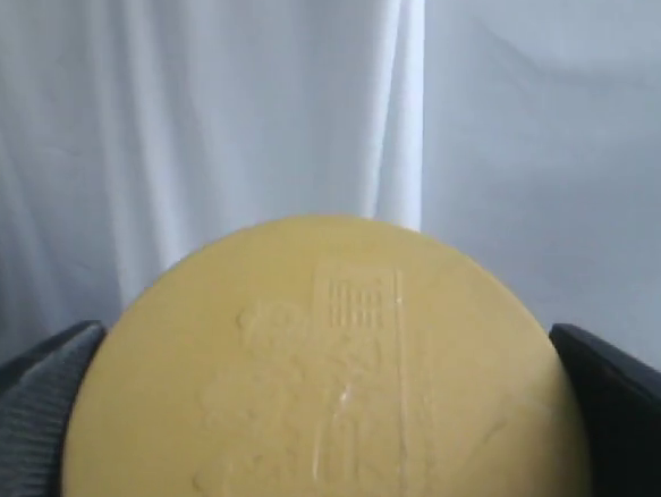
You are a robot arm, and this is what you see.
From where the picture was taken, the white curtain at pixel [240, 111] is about 73.5cm away.
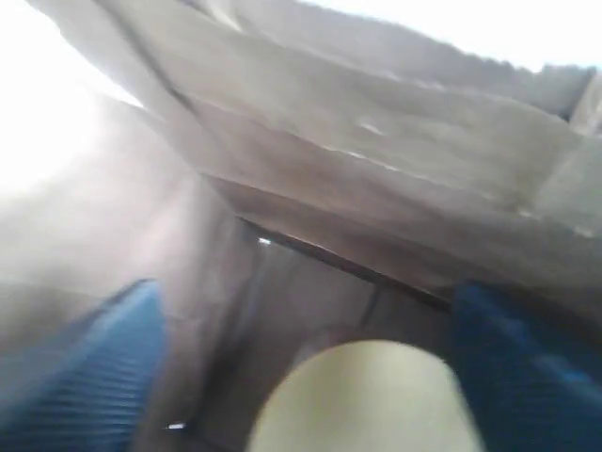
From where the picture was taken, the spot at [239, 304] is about 33.9cm away.
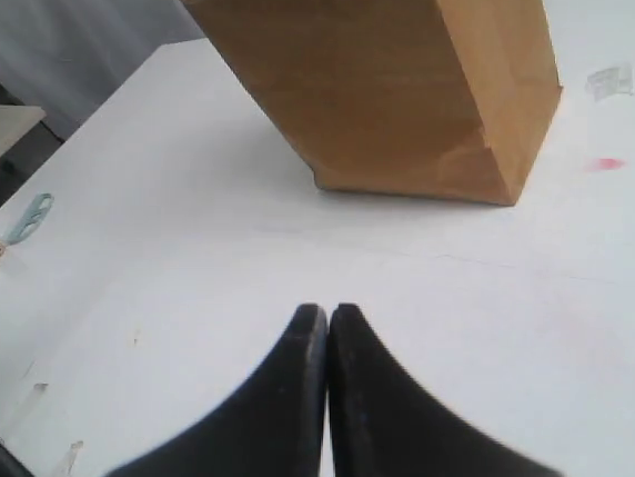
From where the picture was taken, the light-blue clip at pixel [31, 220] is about 85.6cm away.
